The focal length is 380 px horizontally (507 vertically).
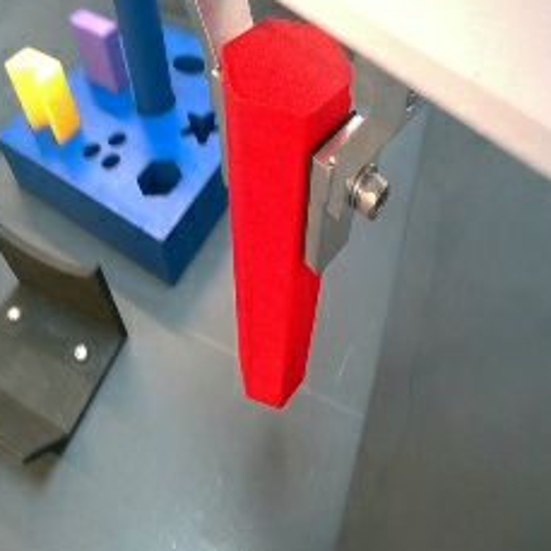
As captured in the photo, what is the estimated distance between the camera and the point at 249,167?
4.87 inches

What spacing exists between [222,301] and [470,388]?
0.677 ft

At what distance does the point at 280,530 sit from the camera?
0.848 feet

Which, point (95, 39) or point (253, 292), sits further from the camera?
point (95, 39)

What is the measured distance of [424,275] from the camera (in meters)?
0.327

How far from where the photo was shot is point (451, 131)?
420mm

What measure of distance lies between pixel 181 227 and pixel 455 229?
240mm

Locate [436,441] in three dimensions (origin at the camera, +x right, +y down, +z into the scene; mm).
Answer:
(100, 78, 235)

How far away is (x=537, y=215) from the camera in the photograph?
0.271 meters

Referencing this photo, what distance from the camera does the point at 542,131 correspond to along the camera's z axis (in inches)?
2.44

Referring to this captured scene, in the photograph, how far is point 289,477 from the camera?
27.5cm

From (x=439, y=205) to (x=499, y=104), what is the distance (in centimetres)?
32.3

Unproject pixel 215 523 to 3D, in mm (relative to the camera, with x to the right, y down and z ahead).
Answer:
(-42, 130, 259)

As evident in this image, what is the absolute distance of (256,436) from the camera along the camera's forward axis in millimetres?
289

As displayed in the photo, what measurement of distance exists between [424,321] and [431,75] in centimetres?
25.0

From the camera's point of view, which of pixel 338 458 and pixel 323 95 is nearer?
pixel 323 95

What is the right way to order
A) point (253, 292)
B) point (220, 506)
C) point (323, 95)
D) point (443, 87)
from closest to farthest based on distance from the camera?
point (443, 87), point (323, 95), point (253, 292), point (220, 506)

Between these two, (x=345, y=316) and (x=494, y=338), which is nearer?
(x=494, y=338)

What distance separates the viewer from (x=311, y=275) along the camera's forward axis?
0.158 meters

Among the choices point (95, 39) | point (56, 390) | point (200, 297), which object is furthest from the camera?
point (95, 39)

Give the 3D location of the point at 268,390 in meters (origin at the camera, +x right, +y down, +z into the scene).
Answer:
(-0.004, 0.047, 0.203)

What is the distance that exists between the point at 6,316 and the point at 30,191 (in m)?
0.136
